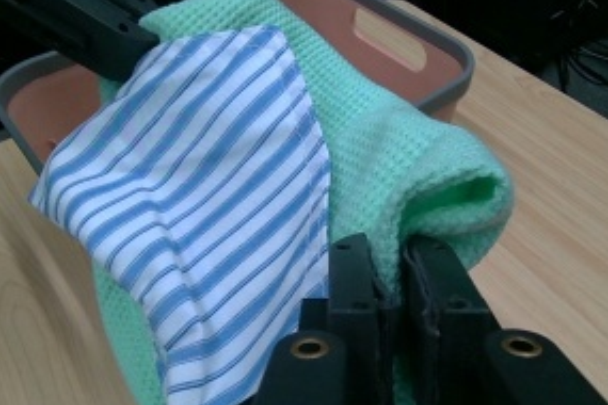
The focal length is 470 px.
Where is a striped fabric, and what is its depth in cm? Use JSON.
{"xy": [182, 184], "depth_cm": 15.3}
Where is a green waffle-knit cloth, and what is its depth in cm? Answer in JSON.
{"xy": [421, 182], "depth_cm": 10.0}
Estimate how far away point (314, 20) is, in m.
0.410
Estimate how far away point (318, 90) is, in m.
0.157
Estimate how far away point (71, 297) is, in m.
0.295
